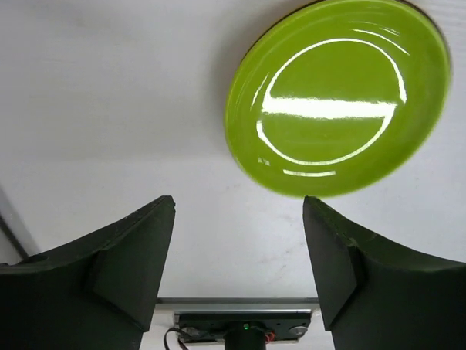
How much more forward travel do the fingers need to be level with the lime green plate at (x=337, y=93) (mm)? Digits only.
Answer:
93
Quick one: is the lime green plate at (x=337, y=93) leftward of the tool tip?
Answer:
no
